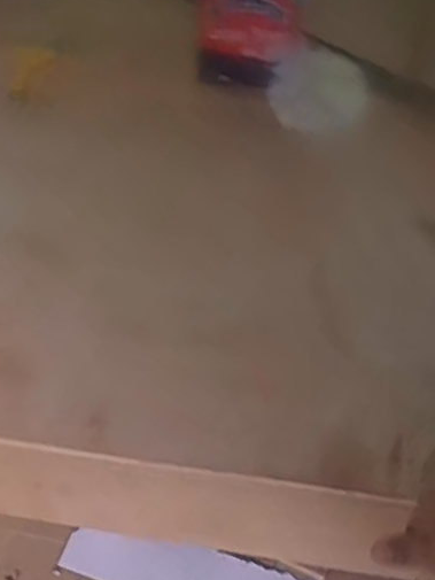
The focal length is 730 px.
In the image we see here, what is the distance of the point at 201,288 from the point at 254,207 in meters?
0.16

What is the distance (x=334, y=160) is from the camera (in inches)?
40.58

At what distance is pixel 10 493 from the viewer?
3.029 ft

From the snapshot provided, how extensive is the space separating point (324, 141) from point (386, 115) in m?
0.09

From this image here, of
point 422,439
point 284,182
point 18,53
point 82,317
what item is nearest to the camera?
point 422,439

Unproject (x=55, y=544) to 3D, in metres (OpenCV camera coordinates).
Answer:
(-0.285, 0.448, 1.264)

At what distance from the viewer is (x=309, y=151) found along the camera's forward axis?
104.1 centimetres

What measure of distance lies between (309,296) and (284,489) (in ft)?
0.81

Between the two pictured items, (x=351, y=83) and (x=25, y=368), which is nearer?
(x=25, y=368)

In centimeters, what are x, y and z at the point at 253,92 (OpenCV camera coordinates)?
(5.2, -29.0, 109.4)

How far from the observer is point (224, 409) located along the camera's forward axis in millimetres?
829

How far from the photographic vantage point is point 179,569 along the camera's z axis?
1245 mm

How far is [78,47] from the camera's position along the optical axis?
1231mm

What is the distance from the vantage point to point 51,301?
3.027 feet

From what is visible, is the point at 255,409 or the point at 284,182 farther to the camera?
the point at 284,182

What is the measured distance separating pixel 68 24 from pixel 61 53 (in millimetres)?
57

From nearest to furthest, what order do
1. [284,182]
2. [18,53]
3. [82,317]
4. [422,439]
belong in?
[422,439] < [82,317] < [284,182] < [18,53]

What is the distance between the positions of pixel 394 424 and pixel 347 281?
0.622 ft

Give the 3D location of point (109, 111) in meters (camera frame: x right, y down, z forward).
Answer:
(-0.166, -0.272, 1.140)

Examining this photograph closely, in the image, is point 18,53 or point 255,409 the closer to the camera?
point 255,409

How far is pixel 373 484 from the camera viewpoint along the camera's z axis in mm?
758

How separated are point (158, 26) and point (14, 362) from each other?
64.0cm

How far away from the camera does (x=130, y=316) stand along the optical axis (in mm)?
902
